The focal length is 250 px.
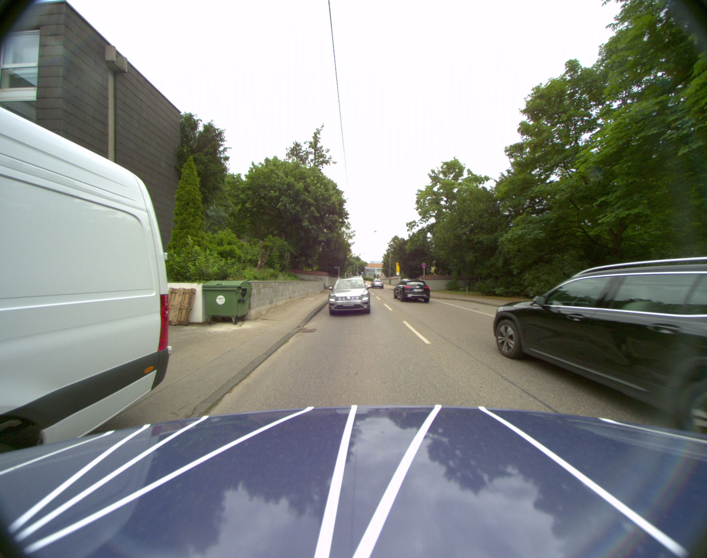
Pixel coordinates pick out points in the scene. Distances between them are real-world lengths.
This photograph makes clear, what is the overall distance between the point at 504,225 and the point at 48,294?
78.3 feet

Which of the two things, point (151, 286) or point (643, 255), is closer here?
point (151, 286)

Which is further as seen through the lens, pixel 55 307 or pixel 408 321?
pixel 408 321

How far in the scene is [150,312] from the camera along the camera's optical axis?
2.45m

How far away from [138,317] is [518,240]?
55.5 feet

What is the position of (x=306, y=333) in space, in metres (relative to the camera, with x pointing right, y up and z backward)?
(-1.57, -1.68, -8.04)

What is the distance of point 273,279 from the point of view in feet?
53.3

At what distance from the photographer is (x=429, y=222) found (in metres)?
29.5

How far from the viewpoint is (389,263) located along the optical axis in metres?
68.6

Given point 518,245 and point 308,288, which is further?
point 308,288

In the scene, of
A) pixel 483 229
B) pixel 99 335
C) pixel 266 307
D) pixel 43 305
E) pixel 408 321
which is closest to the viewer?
pixel 43 305

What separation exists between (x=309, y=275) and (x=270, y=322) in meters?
23.2

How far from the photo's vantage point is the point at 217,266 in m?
10.2

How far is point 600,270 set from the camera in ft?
54.1

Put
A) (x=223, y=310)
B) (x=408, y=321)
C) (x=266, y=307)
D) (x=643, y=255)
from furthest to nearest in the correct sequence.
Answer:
(x=643, y=255)
(x=266, y=307)
(x=408, y=321)
(x=223, y=310)

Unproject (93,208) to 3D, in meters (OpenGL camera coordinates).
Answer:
(-2.12, 0.59, -2.01)

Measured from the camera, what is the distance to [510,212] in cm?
1982

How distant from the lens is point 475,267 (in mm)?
23791

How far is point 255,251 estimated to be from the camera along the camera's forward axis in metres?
19.3

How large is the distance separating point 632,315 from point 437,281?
98.7ft

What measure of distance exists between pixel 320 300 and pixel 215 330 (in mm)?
9951

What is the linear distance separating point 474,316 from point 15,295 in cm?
1200

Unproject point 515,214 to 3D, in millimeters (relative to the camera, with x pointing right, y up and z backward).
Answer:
(11955, 5049, -18537)
